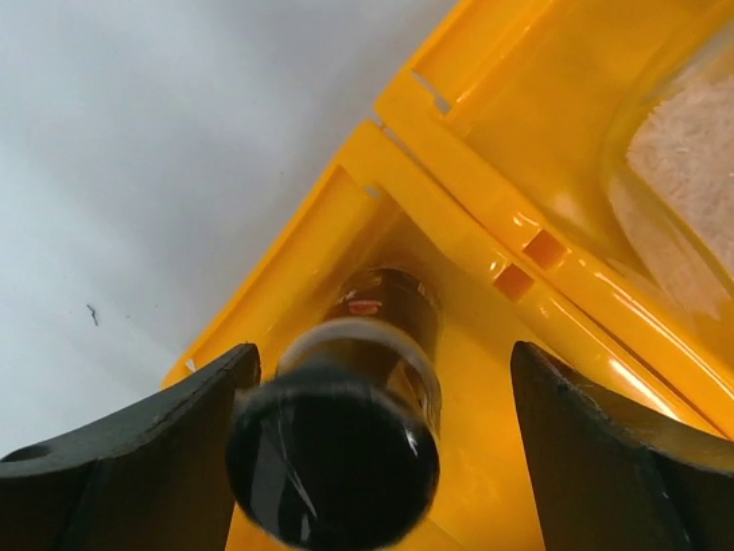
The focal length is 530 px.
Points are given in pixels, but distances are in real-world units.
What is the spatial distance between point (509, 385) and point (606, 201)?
2.97 inches

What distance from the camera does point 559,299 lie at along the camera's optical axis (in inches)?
4.46

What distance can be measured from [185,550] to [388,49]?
0.158 meters

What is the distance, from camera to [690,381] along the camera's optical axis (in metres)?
0.114

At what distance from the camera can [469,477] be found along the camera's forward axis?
20.7cm

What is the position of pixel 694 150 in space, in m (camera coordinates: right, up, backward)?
(0.105, 0.040, -0.163)

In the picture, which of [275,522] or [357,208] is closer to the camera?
[275,522]

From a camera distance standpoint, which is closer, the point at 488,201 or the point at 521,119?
the point at 488,201

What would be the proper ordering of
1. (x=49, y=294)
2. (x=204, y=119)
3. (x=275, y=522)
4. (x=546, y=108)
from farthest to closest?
1. (x=49, y=294)
2. (x=204, y=119)
3. (x=546, y=108)
4. (x=275, y=522)

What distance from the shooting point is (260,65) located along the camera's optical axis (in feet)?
0.617

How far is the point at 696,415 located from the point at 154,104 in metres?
0.198

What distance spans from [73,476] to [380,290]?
10.5 centimetres

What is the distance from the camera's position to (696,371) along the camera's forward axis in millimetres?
114

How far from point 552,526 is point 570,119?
127mm

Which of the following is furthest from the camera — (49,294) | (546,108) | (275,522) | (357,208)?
(49,294)

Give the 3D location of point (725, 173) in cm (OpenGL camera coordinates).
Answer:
(11.5, 3.3, -16.3)

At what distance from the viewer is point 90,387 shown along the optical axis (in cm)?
22.8

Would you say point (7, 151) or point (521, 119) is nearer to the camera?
point (521, 119)

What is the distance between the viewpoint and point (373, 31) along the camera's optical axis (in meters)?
0.180

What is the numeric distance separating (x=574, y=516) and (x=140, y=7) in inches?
8.12

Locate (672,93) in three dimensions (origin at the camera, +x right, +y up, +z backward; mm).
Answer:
(97, 58, -164)

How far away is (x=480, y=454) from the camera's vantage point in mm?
204

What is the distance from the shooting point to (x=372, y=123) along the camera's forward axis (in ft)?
0.502
